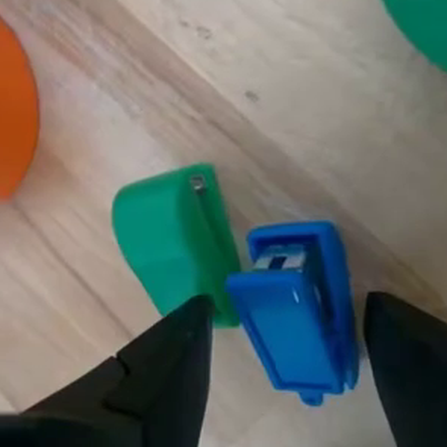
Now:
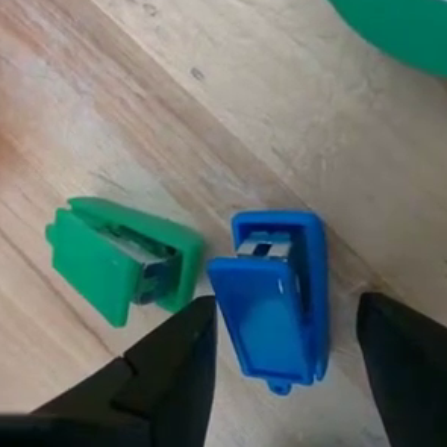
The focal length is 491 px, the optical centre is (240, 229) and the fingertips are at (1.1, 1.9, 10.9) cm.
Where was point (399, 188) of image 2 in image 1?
out of view
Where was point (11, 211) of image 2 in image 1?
[64, 230]
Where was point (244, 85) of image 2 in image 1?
[299, 107]
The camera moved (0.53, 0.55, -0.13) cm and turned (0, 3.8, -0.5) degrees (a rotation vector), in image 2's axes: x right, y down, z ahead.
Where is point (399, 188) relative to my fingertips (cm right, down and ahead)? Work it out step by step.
In image 1: out of view, so can't triangulate
Estimated depth ≈ 10.2 cm
Right of the camera = (x - centre x) · depth / focal length = (399 - 240) · 10.2 / 491 = 3.3 cm
Down from the camera = (y - centre y) · depth / focal length = (188 - 229) · 10.2 / 491 = -0.9 cm
From the fingertips = (right, down, depth) - fingertips = (3.3, -0.9, 10.2) - (1.1, 1.9, 10.9) = (2.2, -2.8, -0.7) cm
Between the fingers? no
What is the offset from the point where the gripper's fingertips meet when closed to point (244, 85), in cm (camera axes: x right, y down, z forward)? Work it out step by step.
In image 1: (299, 107)
Lens distortion: small
Without the rotation = (299, 107) rotated by (0, -3.8, 0.5) degrees = (267, 108)
Parallax in x = 267 - 244 = 23 px
Pixels from centre = 267 - 240 = 27 px
Depth = (focal length · move right - pixels from centre · move ahead) / parallax = (491 · 0.53 - 27 · (-0.13)) / 23 = (260.23 - (-3.51)) / 23 = 263.74 / 23 = 11.5 cm
Right of the camera = (x - centre x) · depth / focal length = (244 - 240) · 11.5 / 491 = 0.1 cm
Down from the camera = (y - centre y) · depth / focal length = (85 - 229) · 11.5 / 491 = -3.4 cm
From the fingertips = (right, down, depth) - fingertips = (0.1, -3.4, 11.5) - (1.1, 1.9, 10.9) = (-1.0, -5.3, 0.6) cm
Between the fingers? no
